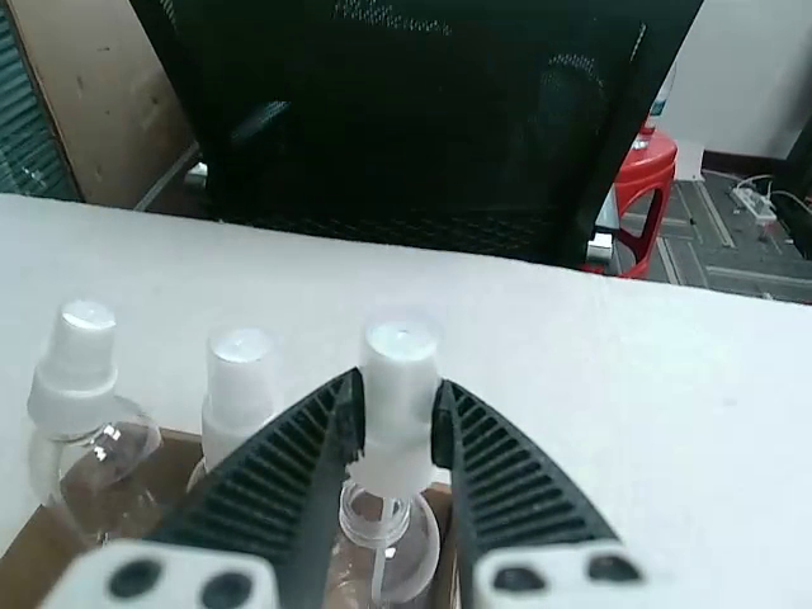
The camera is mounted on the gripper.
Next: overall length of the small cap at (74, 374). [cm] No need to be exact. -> That's around 4 cm.
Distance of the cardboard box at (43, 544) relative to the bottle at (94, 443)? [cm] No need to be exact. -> I'd say 7 cm.
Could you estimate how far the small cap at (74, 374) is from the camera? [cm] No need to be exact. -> Looks like 17 cm.
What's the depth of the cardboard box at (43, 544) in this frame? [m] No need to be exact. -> The camera is 0.23 m from the cardboard box at (43, 544).
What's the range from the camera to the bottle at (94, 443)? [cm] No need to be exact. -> The camera is 19 cm from the bottle at (94, 443).
